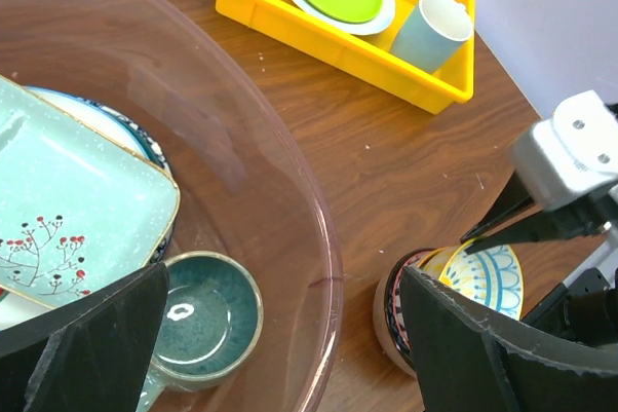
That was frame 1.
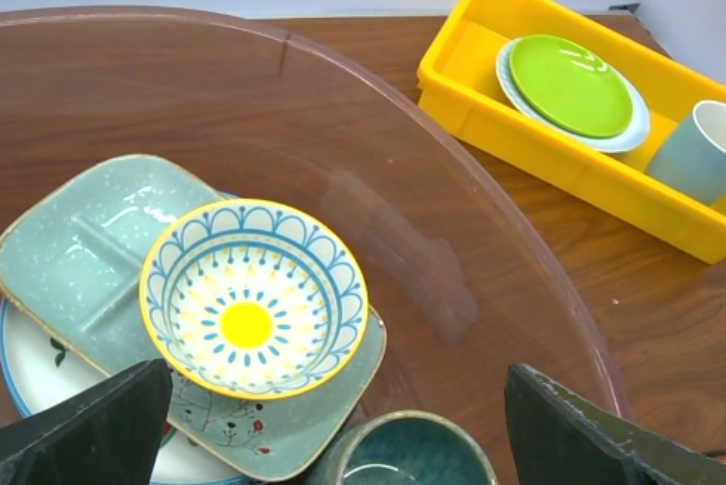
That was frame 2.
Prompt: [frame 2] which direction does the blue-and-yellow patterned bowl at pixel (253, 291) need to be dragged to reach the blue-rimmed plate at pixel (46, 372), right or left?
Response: left

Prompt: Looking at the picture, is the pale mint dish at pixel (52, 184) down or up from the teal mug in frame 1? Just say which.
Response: up

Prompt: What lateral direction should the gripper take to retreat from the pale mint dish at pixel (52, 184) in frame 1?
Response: right

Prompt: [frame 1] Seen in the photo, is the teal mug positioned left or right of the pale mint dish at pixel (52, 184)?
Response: right

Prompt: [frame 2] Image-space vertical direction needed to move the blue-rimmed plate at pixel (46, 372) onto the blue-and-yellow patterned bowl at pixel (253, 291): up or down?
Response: up

